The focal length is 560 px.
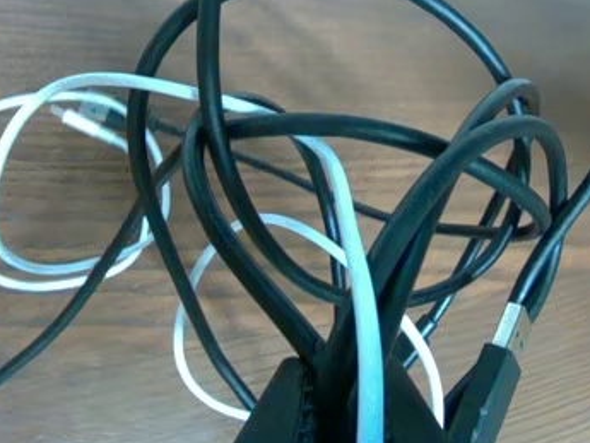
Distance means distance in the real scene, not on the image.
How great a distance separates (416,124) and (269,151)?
10.6 centimetres

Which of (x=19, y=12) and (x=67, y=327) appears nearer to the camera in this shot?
(x=67, y=327)

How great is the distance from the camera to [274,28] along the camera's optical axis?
33.6cm

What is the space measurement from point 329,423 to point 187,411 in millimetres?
201

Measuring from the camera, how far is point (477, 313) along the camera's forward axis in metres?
0.33

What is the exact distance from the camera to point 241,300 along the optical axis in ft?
0.93

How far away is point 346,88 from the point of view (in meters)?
0.34

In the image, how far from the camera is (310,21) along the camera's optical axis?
34.6 centimetres

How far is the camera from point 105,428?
0.25m

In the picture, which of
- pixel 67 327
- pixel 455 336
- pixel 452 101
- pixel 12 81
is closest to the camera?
pixel 67 327

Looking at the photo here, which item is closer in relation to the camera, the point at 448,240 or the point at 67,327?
the point at 67,327

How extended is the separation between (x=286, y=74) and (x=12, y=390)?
21.2 centimetres

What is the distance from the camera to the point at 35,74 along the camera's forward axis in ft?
0.93

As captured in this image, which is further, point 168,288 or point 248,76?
point 248,76

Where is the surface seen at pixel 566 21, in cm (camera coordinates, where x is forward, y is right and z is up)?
(43.2, 22.5, 16.5)

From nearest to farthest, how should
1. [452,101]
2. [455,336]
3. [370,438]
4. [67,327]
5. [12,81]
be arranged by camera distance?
1. [370,438]
2. [67,327]
3. [12,81]
4. [455,336]
5. [452,101]

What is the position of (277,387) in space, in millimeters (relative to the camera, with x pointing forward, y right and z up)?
(81, -2, -24)

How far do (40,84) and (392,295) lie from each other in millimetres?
255

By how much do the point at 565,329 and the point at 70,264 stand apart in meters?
0.29

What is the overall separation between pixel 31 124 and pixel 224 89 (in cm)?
9.8

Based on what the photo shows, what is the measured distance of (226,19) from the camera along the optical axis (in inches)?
12.88

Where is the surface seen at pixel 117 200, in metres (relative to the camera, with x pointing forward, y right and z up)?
(0.278, -0.085, 0.010)

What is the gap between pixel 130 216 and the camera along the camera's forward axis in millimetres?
265
